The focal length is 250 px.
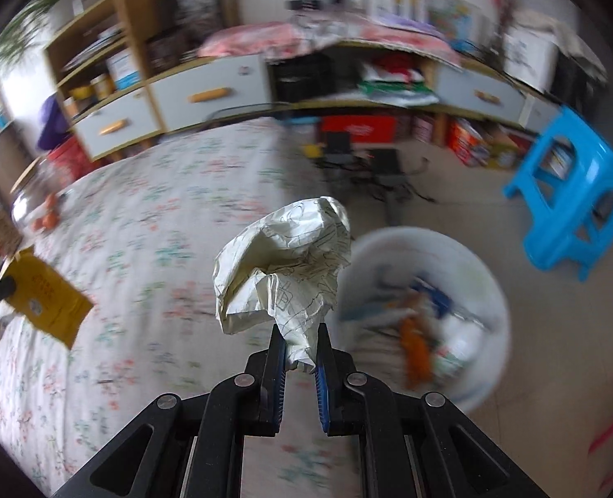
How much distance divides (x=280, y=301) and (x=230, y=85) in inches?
30.27

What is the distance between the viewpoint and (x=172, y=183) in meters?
0.31

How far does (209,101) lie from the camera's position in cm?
65.4

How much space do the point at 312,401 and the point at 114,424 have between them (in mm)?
177

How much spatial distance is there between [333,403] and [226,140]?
0.39 meters

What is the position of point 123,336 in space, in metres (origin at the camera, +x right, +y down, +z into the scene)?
(-0.172, 0.079, 0.183)

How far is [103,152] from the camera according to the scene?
2.320 feet

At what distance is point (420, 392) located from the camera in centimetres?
20.5

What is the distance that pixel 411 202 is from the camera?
70.6cm

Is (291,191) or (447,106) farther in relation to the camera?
(447,106)

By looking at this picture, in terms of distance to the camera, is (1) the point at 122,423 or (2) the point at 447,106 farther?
(2) the point at 447,106

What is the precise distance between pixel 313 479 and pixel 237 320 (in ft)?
0.40

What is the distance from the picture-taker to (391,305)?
0.895 ft

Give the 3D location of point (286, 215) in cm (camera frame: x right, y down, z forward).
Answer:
(-0.9, -1.5, 11.1)

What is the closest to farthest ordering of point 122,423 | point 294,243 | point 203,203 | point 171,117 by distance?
1. point 294,243
2. point 122,423
3. point 203,203
4. point 171,117

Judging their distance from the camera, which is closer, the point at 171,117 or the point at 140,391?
the point at 140,391

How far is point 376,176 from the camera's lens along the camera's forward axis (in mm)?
617

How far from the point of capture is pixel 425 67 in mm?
643

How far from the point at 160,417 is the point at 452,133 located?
114.3cm

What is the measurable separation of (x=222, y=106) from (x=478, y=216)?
870 mm

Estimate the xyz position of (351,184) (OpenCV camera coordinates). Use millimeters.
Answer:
(131, -187, 713)

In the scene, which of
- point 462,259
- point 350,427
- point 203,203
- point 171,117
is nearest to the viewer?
point 350,427

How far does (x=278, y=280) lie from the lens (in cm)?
10.0
